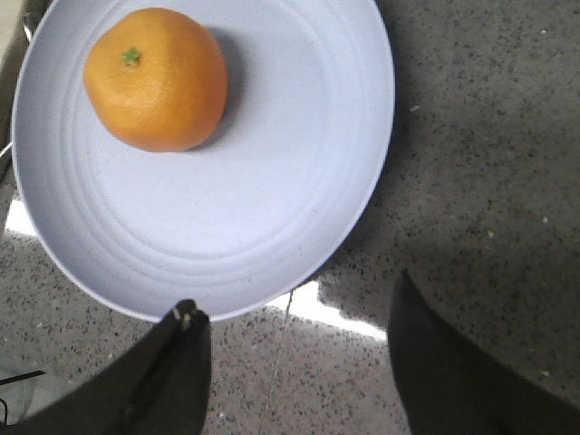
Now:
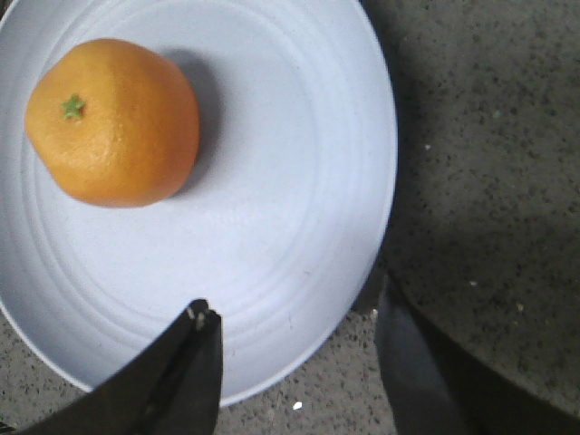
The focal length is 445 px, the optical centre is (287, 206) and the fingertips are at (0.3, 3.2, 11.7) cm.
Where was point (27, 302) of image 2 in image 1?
[63, 240]
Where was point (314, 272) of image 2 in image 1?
[321, 209]
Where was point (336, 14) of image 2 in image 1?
out of view
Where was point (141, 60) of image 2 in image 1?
[188, 24]
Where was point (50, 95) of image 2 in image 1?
[110, 48]
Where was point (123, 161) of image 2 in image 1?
[171, 102]
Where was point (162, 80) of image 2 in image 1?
[204, 41]
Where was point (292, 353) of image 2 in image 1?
[299, 272]
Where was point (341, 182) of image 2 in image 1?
[346, 135]
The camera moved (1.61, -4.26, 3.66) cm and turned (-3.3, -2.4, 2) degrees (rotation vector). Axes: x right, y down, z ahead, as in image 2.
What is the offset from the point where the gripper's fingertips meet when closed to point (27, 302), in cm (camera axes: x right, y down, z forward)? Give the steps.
In image 1: (63, 240)
Lens distortion: small
Corrected for the turn = (63, 240) rotated by (3.3, 2.4, -2) degrees = (87, 221)
Shift in y = 221 - 302 = -81 px
Pixels from centre = 221 - 206 = 15 px
Depth = (focal length · move down - pixels from centre · move ahead) / shift = (445 · (-4.26) - 15 · 3.66) / (-81) = (-1895.7 - 54.9) / (-81) = -1950.6 / (-81) = 24.1 cm
Right of the camera ≈ -13.9 cm
Down from the camera ≈ 5.1 cm
Offset = (right, down, depth) - fingertips = (-13.9, 5.1, 24.1) - (0.3, 3.2, 11.7) = (-14.2, 1.9, 12.4) cm
Between the fingers? no
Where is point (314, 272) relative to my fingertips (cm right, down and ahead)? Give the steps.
In image 1: (321, 209)
Lens distortion: small
Corrected for the turn = (321, 209) rotated by (3.3, 2.4, -2) degrees = (340, 182)
Shift in y = 182 - 272 = -90 px
Pixels from centre = 182 - 206 = -24 px
Depth = (focal length · move down - pixels from centre · move ahead) / shift = (445 · (-4.26) - (-24) · 3.66) / (-90) = (-1895.7 - (-87.84)) / (-90) = -1807.86 / (-90) = 20.1 cm
Right of the camera = (x - centre x) · depth / focal length = (314 - 287) · 20.1 / 445 = 1.2 cm
Down from the camera = (y - centre y) · depth / focal length = (272 - 206) · 20.1 / 445 = 3.0 cm
Offset = (right, down, depth) - fingertips = (1.2, 3.0, 20.1) - (0.3, 3.2, 11.7) = (0.9, -0.2, 8.4) cm
Between the fingers? no
